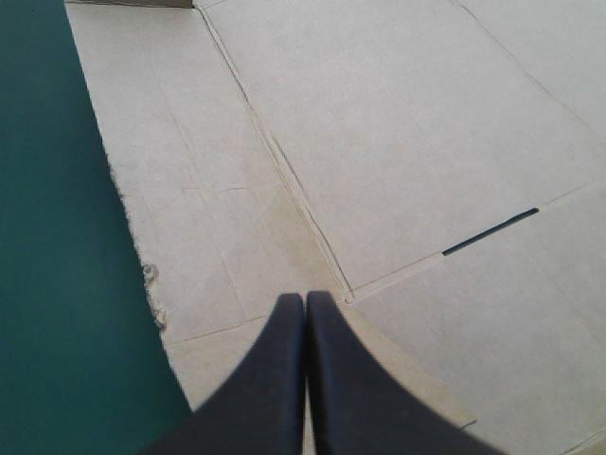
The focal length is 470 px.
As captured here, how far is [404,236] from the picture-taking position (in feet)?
0.870

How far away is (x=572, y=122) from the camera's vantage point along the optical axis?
28.9 centimetres

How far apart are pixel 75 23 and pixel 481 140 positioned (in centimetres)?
29.1

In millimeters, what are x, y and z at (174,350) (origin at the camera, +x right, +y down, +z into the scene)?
(-57, 67, 216)

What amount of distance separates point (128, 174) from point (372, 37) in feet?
0.662

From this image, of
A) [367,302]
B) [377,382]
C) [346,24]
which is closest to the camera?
[377,382]

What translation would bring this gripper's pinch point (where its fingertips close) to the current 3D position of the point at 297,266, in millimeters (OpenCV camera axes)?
(-2, 3, 140)

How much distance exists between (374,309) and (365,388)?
0.577ft

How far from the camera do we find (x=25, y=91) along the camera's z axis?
36.5 cm

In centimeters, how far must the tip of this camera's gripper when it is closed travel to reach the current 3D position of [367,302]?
13.5

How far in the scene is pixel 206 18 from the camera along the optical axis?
382 millimetres

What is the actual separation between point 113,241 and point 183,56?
15.0 cm

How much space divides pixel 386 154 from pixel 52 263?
0.214 meters

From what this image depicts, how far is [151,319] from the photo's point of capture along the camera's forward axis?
0.258m

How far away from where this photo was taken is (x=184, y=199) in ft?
0.889

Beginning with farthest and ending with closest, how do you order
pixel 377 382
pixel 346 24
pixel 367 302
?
pixel 346 24 > pixel 367 302 > pixel 377 382

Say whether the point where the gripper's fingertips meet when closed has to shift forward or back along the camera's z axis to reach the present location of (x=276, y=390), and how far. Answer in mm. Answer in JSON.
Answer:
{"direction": "back", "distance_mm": 45}

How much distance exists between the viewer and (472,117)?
0.301m

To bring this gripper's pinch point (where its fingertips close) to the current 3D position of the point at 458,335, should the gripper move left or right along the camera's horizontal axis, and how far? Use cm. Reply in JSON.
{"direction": "right", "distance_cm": 7.8}

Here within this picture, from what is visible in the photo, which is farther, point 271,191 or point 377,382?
point 271,191

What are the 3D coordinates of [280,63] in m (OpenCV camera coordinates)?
(-0.014, -0.105, 0.347)

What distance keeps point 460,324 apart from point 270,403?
0.623 ft

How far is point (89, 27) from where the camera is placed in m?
0.341

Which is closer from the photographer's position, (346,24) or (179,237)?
(179,237)

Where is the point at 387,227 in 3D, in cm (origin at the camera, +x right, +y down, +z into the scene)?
(5.1, 1.4, 26.9)

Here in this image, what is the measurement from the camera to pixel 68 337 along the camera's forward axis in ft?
0.849
